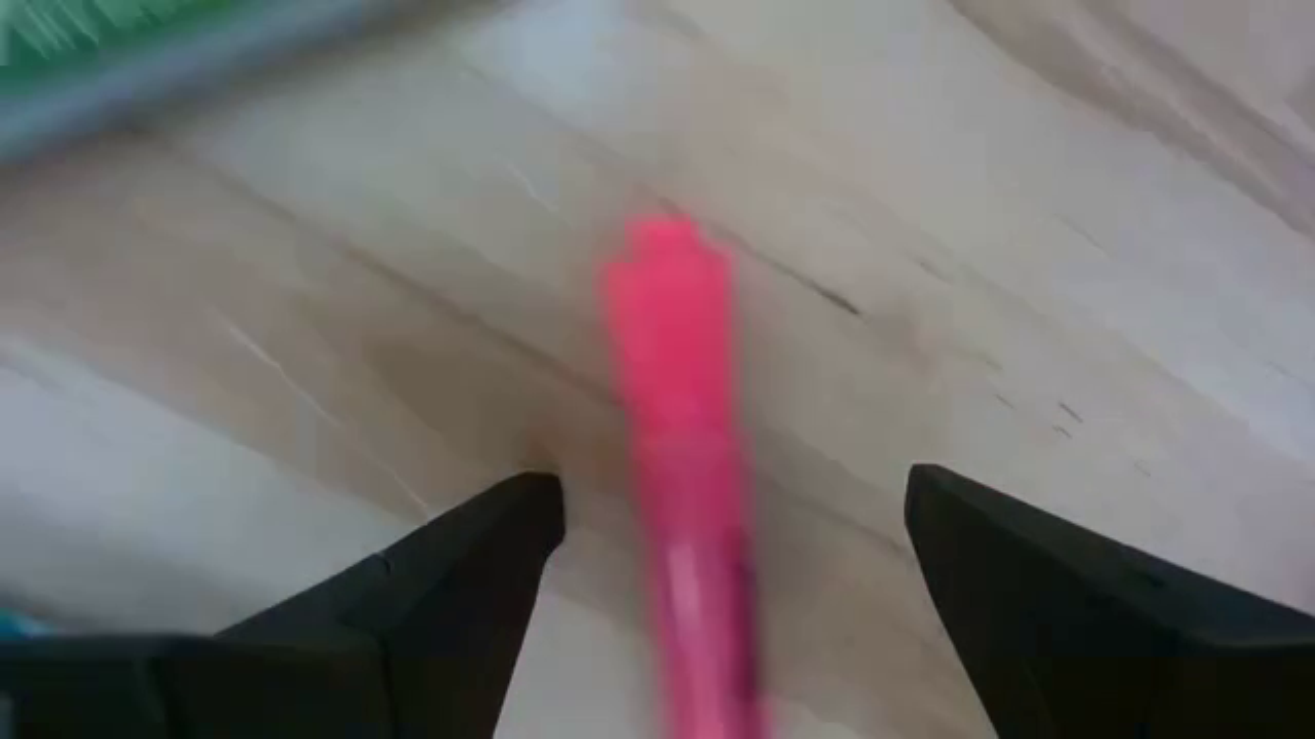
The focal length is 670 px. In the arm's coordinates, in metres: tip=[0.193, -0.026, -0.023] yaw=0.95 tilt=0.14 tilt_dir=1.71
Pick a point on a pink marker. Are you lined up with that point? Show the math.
Pink marker: at (679, 473)
Going straight down, the gripper lands at: (723, 486)
Gap right in the picture ≈ -0.009 m
Gap up in the picture ≈ 0.008 m
Picture right, in the arm's axes = (cos(yaw), sin(yaw)) = (cos(0.95), sin(0.95)) = (0.582, 0.813)
Picture up, in the arm's axes = (-sin(yaw), cos(yaw)) = (-0.813, 0.582)
Move = gap right × picture right + gap up × picture up = -0.009 × (0.582, 0.813) + 0.008 × (-0.813, 0.582) = (-0.012, -0.003) m
Goal = tip + move = (0.193, -0.026) + (-0.012, -0.003) = (0.181, -0.029) m
Length of the move = √((-0.012)² + (-0.003)²) = 0.012 m
Lined up (within 0.02 m)? 0.012 < 0.02, so yes
